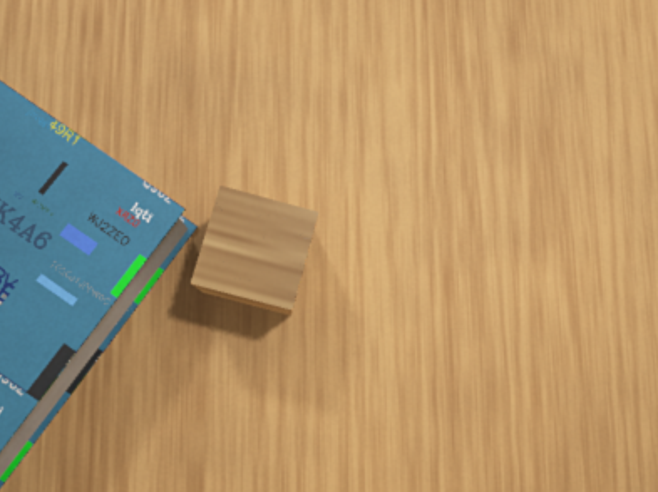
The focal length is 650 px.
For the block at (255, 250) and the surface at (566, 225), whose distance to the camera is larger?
The surface at (566, 225)

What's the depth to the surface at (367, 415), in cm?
16.9 centimeters

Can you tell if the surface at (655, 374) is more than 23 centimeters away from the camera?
No

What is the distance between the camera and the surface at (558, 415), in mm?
173 millimeters

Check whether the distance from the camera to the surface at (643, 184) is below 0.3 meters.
Yes

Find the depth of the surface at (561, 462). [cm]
17.1 centimeters

